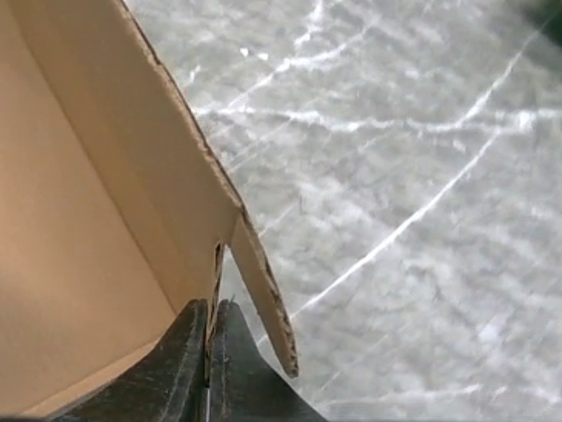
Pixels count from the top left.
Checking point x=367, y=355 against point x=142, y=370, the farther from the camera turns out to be point x=367, y=355.
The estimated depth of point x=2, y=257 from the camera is 24.3 cm.
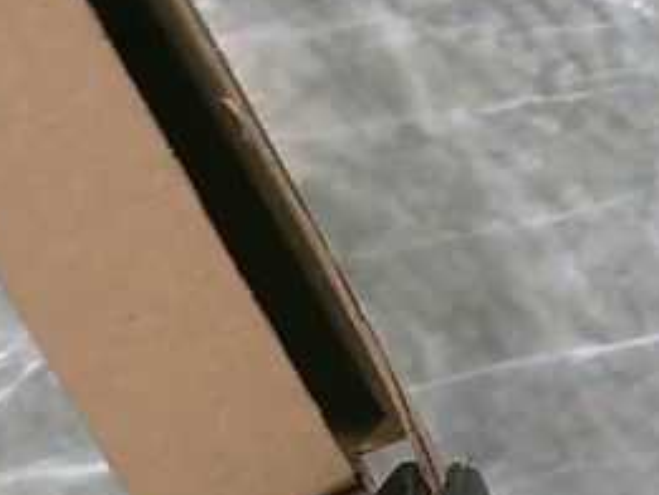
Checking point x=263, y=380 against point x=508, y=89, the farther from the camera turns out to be point x=508, y=89.
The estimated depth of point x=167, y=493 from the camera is 14.1 cm.
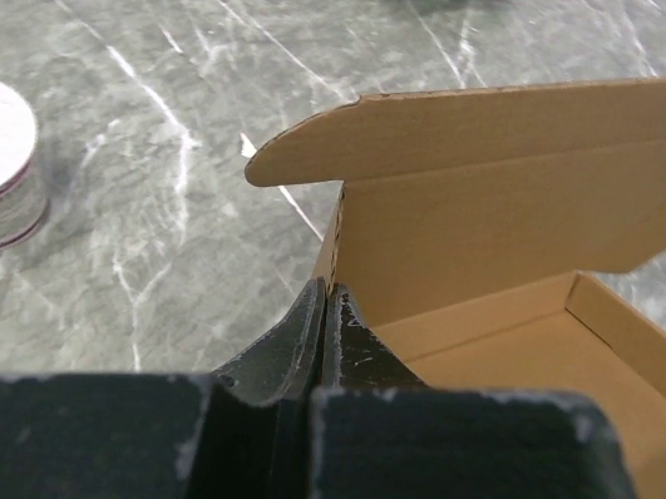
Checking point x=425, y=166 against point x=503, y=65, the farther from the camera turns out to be point x=503, y=65.
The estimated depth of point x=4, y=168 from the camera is 21.2 cm.
